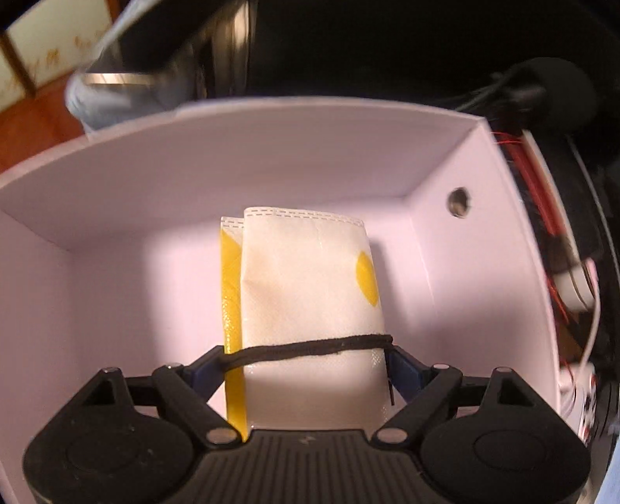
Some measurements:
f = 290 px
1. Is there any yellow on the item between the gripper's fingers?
Yes, there is.
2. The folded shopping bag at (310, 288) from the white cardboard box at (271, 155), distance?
0.073 m
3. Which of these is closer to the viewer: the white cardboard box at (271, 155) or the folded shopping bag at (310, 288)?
The folded shopping bag
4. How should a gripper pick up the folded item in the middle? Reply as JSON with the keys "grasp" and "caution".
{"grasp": "Close the fingers gently on its left and right sides.", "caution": "Avoid pulling the band off, or the item may unfold."}
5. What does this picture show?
A black two-fingered gripper is positioned around a folded white and yellow item, held by a dark band, inside an open white box.
